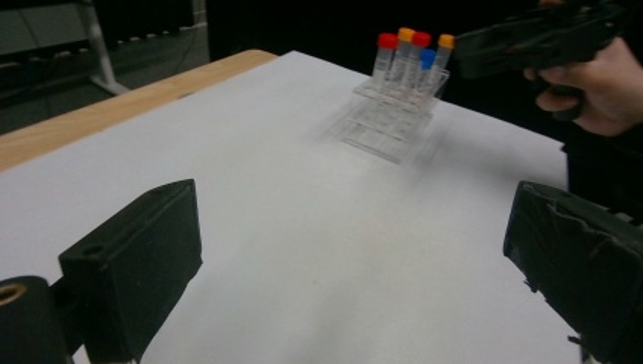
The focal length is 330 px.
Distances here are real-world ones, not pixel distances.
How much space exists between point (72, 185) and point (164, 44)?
2244 millimetres

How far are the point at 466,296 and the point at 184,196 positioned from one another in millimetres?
258

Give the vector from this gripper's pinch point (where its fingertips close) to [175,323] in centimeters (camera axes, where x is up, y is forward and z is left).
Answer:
(-8.8, 10.8, 10.9)

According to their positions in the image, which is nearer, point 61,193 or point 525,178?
point 61,193

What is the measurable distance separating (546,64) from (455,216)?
6.33 inches

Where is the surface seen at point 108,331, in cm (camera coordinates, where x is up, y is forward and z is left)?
(-2.8, 6.1, 4.0)

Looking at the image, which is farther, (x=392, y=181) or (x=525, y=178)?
(x=525, y=178)

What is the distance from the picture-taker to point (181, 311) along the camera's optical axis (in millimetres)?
229

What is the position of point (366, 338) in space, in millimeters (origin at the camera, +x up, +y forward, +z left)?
(-110, 232, -32)

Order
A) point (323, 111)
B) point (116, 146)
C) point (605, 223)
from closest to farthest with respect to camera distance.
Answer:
point (605, 223) → point (116, 146) → point (323, 111)

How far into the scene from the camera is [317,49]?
1.205 metres

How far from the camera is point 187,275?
85 millimetres

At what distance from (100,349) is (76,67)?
2223 millimetres

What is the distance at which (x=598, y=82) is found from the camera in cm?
29.9

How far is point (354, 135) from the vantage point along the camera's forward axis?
1.436 feet

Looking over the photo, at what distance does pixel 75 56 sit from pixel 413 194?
2.241 metres

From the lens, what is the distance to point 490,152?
17.87 inches

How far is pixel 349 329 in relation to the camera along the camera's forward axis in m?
0.235

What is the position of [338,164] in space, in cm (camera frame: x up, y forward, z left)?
(2.1, 38.6, -2.0)

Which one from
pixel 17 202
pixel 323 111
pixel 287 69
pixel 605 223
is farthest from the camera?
pixel 287 69

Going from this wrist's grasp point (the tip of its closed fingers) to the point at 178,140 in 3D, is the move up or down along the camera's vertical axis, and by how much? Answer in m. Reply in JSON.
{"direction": "up", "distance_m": 0.056}

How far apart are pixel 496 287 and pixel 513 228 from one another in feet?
0.752

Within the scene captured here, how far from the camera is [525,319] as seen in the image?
260 millimetres

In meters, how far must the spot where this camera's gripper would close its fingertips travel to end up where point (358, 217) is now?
0.213

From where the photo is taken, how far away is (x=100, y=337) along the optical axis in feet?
0.202

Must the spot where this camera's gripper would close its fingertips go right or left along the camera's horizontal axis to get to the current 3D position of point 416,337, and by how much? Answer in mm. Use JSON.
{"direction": "right", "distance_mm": 59}

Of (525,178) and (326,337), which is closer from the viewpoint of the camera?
(326,337)
